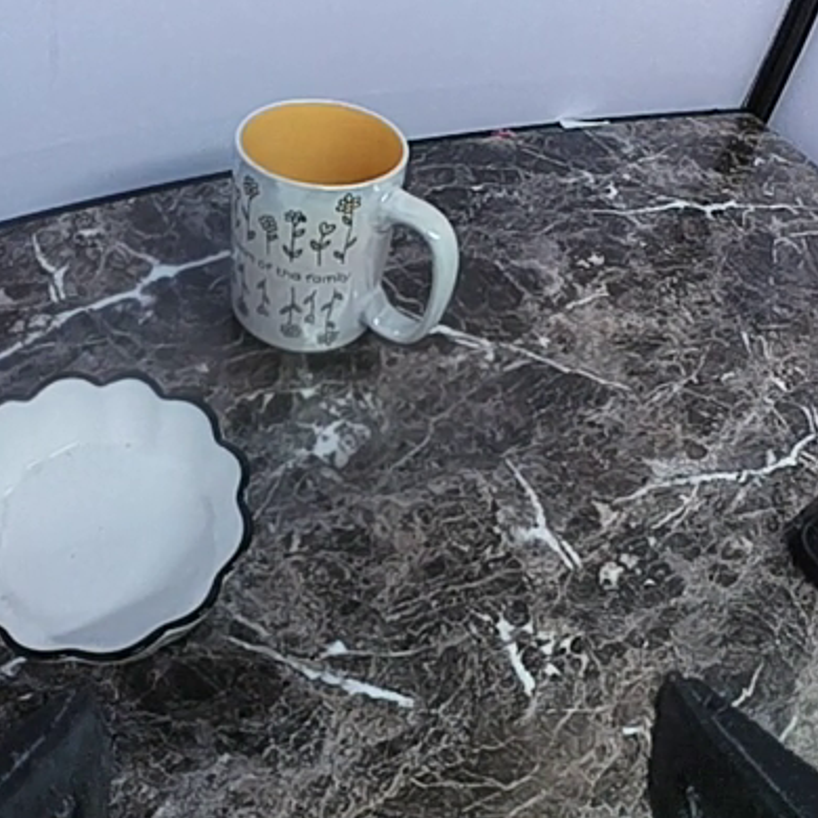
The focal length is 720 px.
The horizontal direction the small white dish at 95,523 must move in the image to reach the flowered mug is right.
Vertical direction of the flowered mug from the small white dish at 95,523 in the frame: up
